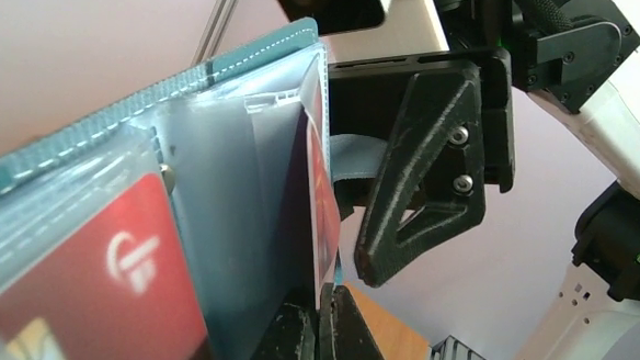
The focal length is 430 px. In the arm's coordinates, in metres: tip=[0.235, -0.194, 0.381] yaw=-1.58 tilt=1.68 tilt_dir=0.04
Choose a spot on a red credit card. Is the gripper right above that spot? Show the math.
Red credit card: at (102, 319)
Going straight down, the gripper lands at: (317, 309)
Gap right in the picture: about -0.038 m
Gap up in the picture: about -0.022 m
Picture right, in the arm's axes = (cos(yaw), sin(yaw)) = (cos(-1.58), sin(-1.58)) = (-0.009, -1.000)
Picture up, in the arm's axes = (-sin(yaw), cos(yaw)) = (1.000, -0.009)
Move = gap right * picture right + gap up * picture up = -0.038 * (-0.009, -1.000) + (-0.022) * (1.000, -0.009) = (-0.022, 0.038) m
Target = tip + move = (0.235, -0.194) + (-0.022, 0.038) = (0.213, -0.156) m
Distance to move = sqrt((-0.022)^2 + 0.038^2) = 0.044 m
Lined up (within 0.02 m)? 0.044 >= 0.02, so no
